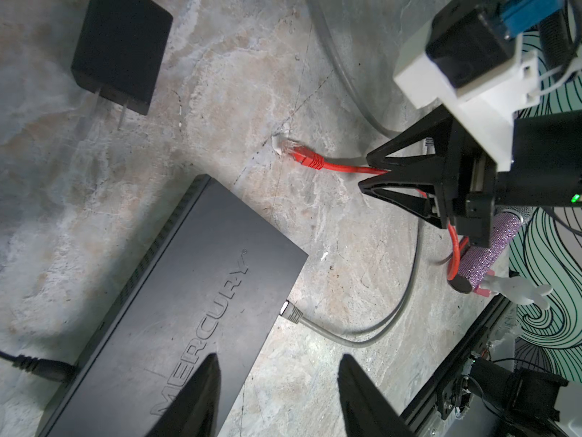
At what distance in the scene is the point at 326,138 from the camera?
0.237m

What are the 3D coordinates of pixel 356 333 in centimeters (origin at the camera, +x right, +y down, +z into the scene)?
(7.6, 12.7, 29.1)

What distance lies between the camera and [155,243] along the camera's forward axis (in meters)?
0.149

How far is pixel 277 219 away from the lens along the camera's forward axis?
0.213m

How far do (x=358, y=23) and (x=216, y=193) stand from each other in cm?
21.9

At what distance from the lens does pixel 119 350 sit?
0.129 m

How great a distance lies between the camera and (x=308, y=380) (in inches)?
9.91

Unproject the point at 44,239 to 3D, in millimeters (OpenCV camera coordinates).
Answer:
(-135, 11, 126)

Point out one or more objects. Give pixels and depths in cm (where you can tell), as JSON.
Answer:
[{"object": "grey cable", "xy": [291, 314]}, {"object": "switch", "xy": [180, 302], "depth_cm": 14.7}, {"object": "black power cord", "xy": [44, 369]}, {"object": "black adapter cube", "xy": [121, 53], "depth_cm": 12.0}]

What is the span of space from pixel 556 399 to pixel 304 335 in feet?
1.373

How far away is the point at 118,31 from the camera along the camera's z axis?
119 mm

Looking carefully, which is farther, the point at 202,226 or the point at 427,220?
the point at 427,220

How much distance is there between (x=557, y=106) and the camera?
516mm

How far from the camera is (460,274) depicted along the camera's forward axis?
391 millimetres

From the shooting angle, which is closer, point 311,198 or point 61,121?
point 61,121

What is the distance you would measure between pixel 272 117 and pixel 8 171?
162mm

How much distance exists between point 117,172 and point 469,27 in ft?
0.634

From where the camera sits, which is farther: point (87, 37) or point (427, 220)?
point (427, 220)
